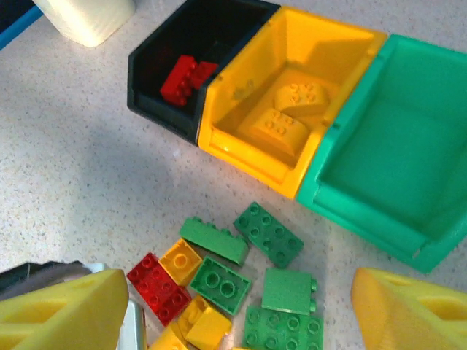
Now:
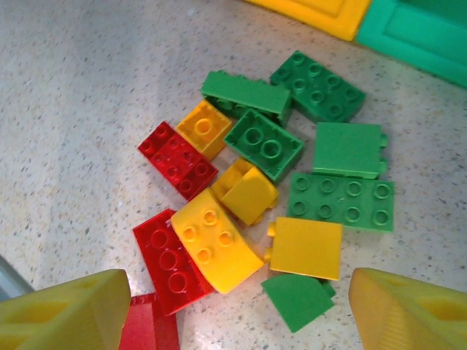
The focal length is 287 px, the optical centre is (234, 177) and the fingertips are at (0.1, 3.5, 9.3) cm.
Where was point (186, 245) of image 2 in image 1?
out of view
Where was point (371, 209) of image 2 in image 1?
[305, 342]
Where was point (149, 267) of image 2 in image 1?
out of view
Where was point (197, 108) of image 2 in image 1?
[176, 244]
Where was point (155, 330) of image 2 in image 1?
out of view
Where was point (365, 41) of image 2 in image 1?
[302, 203]
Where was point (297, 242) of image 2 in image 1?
out of view
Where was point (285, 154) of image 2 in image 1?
[239, 292]
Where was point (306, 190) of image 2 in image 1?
[256, 323]
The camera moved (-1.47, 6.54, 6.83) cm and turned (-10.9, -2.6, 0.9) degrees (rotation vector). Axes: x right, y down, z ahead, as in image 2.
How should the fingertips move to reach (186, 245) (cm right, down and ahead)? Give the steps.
In image 1: out of view, so can't triangulate
Depth ≈ 17.5 cm
Right of the camera = (x - centre x) × depth / focal length = (186 - 234) × 17.5 / 287 = -2.9 cm
Down from the camera = (y - centre y) × depth / focal length = (245 - 177) × 17.5 / 287 = 4.1 cm
Offset = (right, down, depth) - fingertips = (-2.9, 4.1, 17.5) - (0.1, 3.5, 9.3) = (-3.0, 0.6, 8.2) cm
If I closed now, would that point be between the fingertips? no
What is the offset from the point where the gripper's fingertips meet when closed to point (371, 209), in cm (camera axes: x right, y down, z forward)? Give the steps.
In image 1: (305, 342)
Lens distortion: small
With the camera's turn undone = (305, 342) rotated by (10.9, 2.6, -0.9) degrees = (314, 276)
Parallax in y = 276 - 209 = 67 px
Pixels from centre = 276 - 177 = 99 px
Depth = (focal length × move down - pixels from centre × move ahead) / parallax = (287 × 6.54 - 99 × 6.83) / 67 = (1876.98 - 676.17) / 67 = 1200.81 / 67 = 17.9 cm
Right of the camera = (x - centre x) × depth / focal length = (371 - 234) × 17.9 / 287 = 8.5 cm
Down from the camera = (y - centre y) × depth / focal length = (209 - 177) × 17.9 / 287 = 2.0 cm
Offset = (right, down, depth) - fingertips = (8.5, 2.0, 17.9) - (0.1, 3.5, 9.3) = (8.4, -1.5, 8.6) cm
If I closed now, would that point be between the fingertips? no
